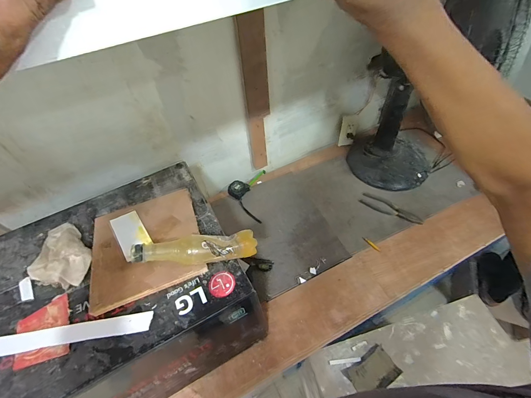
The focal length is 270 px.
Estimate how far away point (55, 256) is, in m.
0.526
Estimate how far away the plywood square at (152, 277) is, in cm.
56.1
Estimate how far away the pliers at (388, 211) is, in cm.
94.0
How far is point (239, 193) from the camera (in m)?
0.995
